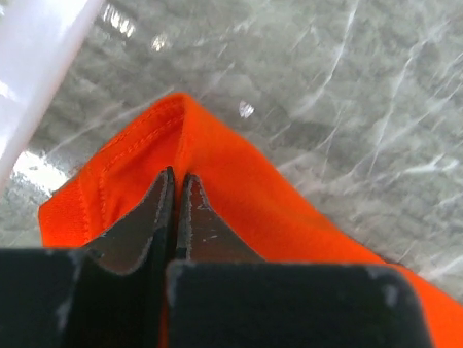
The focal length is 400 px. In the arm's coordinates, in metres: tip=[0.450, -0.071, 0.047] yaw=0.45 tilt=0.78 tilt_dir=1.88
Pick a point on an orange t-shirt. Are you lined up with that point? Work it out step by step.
Orange t-shirt: at (220, 164)
Where the gripper would land if lowered straight down: (176, 169)
Error right in the picture ≈ 0.017 m
Error up in the picture ≈ 0.004 m
Picture right, in the arm's axes = (cos(yaw), sin(yaw)) = (cos(0.45), sin(0.45)) = (0.900, 0.435)
Picture up, in the arm's axes = (-sin(yaw), cos(yaw)) = (-0.435, 0.900)
Move = error right · picture right + error up · picture up = 0.017 · (0.900, 0.435) + 0.004 · (-0.435, 0.900) = (0.014, 0.011) m
Goal = tip + move = (0.450, -0.071) + (0.014, 0.011) = (0.464, -0.060) m
Length of the move = √(0.014² + 0.011²) = 0.018 m
Lined up (within 0.02 m)? 0.018 < 0.02, so yes
